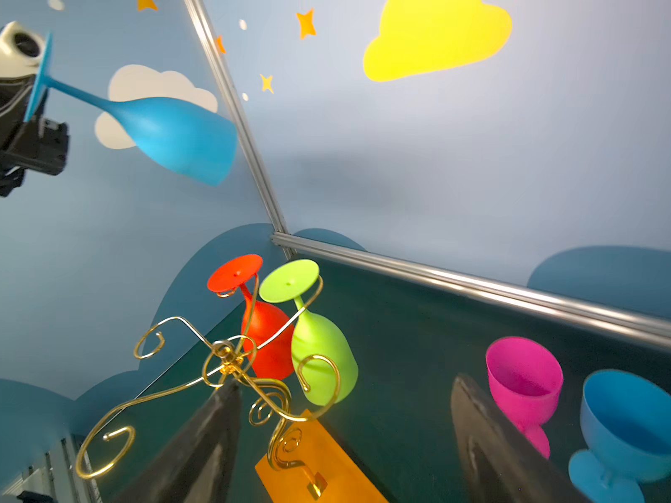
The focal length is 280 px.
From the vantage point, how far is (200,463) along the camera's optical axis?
0.252ft

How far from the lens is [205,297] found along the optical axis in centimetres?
90.5

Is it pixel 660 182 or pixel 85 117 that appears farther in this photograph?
pixel 85 117

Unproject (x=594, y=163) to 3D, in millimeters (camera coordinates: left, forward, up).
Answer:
(-394, 413, 126)

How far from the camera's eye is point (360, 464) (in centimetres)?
49.1

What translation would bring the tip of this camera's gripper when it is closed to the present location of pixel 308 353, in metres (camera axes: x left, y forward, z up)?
(0.036, 0.283, -0.080)

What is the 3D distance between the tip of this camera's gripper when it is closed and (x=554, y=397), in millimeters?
374

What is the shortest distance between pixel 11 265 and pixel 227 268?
21.07 inches

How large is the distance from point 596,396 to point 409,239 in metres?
0.441

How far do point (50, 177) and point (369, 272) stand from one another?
78.6 centimetres

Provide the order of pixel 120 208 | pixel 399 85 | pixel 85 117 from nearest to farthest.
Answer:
1. pixel 399 85
2. pixel 85 117
3. pixel 120 208

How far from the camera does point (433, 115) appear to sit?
51.3cm

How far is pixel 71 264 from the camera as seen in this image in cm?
65.8

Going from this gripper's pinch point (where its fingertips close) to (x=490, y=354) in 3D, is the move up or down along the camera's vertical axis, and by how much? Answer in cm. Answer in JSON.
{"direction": "down", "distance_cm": 9.0}

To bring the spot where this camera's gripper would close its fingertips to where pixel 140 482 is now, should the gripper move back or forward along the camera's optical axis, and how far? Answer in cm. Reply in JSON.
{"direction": "back", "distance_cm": 3.6}

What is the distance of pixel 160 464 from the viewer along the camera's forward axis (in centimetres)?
6.5

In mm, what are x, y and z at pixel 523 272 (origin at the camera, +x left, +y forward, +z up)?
(-393, 585, -39)

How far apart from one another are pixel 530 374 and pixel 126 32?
1.032 m

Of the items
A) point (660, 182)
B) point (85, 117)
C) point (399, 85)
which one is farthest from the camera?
point (85, 117)

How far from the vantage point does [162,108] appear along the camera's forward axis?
10.88 inches

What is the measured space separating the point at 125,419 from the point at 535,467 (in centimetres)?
89.9

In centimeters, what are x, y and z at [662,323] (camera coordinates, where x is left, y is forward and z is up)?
(-52.5, 45.0, -10.8)

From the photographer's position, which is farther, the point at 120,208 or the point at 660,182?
the point at 120,208

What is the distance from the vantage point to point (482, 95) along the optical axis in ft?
1.471

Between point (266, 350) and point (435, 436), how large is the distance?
1.042 feet

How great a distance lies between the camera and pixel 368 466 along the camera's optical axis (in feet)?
1.593
